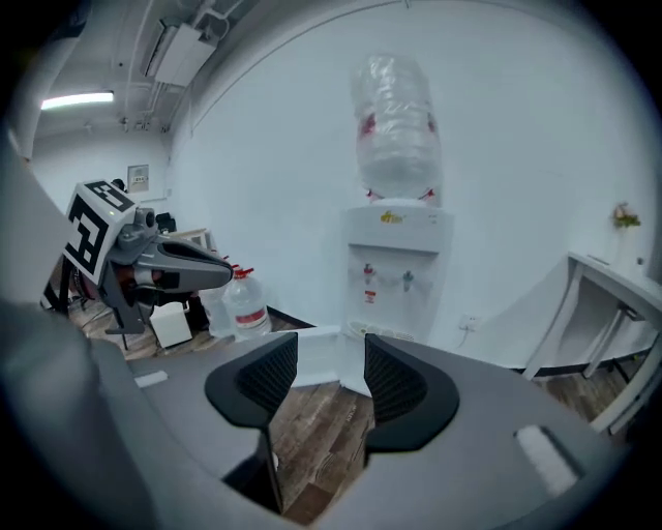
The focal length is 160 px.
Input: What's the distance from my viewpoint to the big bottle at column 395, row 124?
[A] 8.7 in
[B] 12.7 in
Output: [B]
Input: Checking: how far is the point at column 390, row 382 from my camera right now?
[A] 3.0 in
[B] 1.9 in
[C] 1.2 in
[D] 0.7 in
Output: [A]
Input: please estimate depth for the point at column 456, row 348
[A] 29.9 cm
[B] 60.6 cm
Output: [B]
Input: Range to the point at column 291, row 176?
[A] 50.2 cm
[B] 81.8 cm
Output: [B]
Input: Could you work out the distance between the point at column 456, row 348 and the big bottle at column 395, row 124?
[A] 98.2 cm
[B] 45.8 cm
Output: [A]
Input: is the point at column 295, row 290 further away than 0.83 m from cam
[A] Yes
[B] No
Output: [A]
